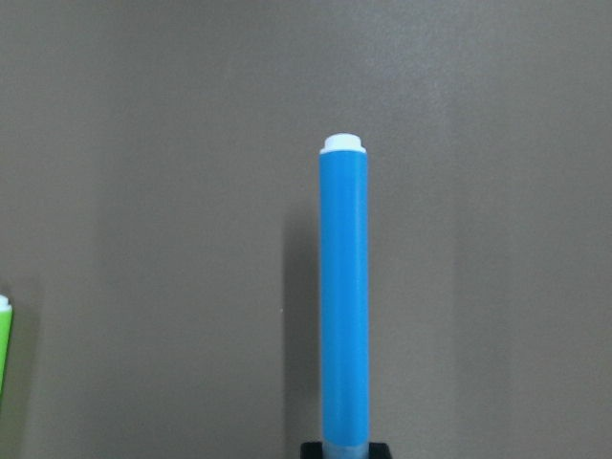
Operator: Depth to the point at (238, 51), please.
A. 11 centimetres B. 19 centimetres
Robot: B. 19 centimetres
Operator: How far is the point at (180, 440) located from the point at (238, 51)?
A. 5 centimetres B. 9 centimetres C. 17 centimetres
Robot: C. 17 centimetres
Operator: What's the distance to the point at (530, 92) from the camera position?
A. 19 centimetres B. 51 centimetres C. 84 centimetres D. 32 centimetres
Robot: A. 19 centimetres
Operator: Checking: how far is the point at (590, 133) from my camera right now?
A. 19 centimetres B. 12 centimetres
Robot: A. 19 centimetres
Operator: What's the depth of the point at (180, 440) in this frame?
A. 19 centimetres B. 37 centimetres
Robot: A. 19 centimetres
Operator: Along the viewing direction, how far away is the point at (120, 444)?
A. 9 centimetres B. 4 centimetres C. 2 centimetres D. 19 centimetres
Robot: D. 19 centimetres
